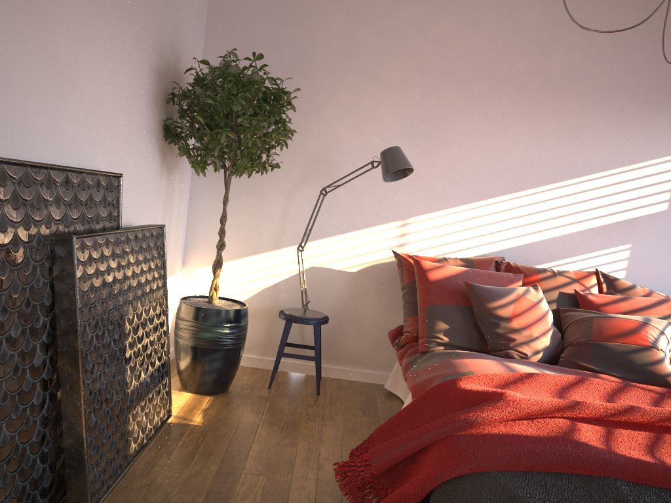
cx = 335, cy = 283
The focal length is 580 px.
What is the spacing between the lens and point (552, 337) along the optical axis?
3.30m

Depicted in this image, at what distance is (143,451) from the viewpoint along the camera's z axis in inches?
105

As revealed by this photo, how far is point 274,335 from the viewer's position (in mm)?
4145

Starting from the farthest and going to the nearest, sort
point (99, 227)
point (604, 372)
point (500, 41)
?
point (500, 41) → point (604, 372) → point (99, 227)

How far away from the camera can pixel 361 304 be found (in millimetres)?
4106

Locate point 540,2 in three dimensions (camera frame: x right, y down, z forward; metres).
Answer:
(1.35, -1.85, 3.82)

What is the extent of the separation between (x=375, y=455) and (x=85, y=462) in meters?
1.04

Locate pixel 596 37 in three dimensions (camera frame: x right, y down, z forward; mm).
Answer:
(1730, -1629, 3845)

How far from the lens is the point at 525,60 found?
387cm

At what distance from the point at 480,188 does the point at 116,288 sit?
258 centimetres

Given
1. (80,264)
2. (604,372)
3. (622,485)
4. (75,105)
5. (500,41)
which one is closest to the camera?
(622,485)

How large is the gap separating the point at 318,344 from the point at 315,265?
2.04 ft

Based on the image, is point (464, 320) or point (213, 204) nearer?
point (464, 320)

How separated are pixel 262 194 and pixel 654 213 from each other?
2710 millimetres

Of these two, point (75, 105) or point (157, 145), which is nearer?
point (75, 105)

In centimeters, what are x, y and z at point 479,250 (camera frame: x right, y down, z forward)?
(101, -23, 405)

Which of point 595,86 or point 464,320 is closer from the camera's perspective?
point 464,320

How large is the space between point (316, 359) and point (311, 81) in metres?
1.86

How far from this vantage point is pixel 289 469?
2.68 meters

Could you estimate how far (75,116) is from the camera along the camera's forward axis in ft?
7.28

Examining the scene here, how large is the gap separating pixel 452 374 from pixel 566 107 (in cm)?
219

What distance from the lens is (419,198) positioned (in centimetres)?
400

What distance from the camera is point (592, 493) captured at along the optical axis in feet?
6.18
